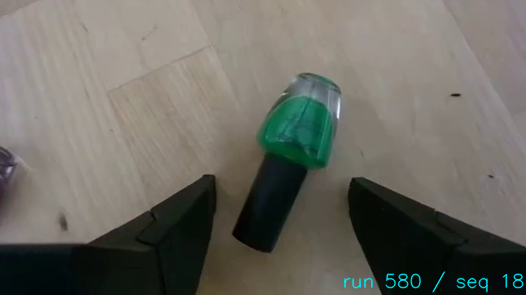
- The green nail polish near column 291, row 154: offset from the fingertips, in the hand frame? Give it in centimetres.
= right: 0.2, up: 1.8, back: 1.1
